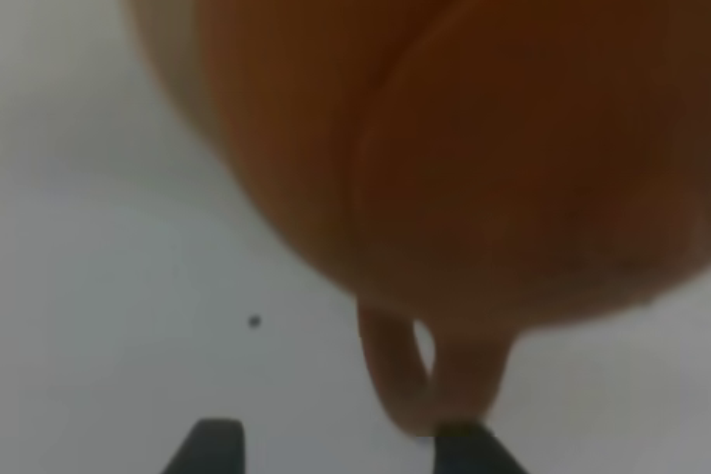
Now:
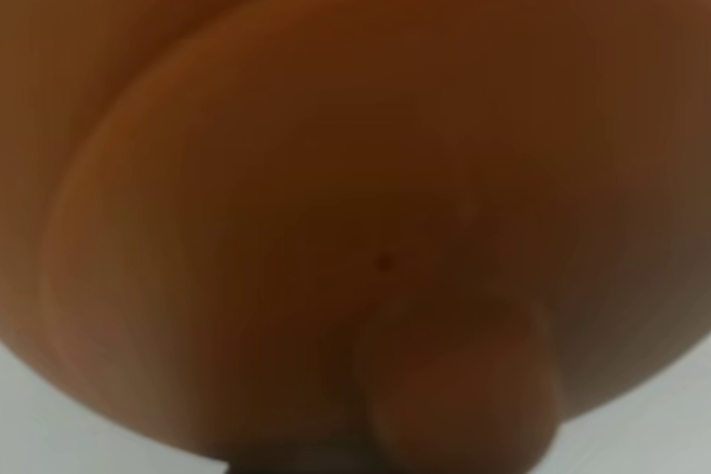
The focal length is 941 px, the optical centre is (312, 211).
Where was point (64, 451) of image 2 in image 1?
[207, 313]
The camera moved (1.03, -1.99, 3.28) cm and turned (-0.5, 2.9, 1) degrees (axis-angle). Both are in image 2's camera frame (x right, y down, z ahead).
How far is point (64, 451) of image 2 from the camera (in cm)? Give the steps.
Match in image 1: (207, 313)
Lens distortion: small
Corrected for the turn = (207, 313) rotated by (0.5, -2.9, -1) degrees = (160, 308)
Parallax in y = 308 - 451 = -143 px
Pixels from centre = 308 - 211 = 97 px
Depth = (focal length * move down - pixels from centre * move ahead) / parallax = (941 * (-1.99) - 97 * 3.28) / (-143) = (-1872.59 - 318.16) / (-143) = -2190.75 / (-143) = 15.3 cm
